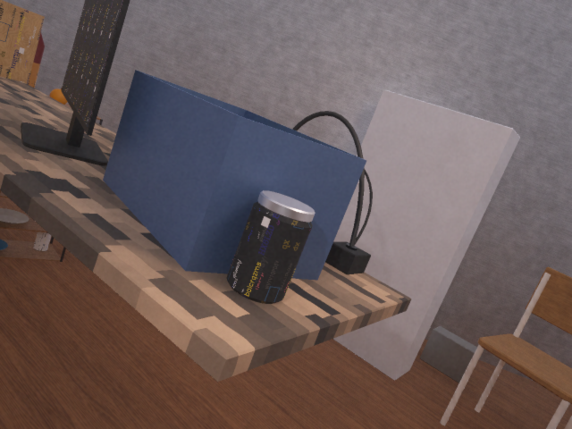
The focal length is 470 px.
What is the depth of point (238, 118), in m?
0.593
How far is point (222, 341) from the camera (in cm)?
49.3
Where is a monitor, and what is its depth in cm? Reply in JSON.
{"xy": [84, 83], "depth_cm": 95.4}
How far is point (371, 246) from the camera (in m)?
2.571
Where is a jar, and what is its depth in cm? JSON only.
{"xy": [270, 248], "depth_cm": 60.2}
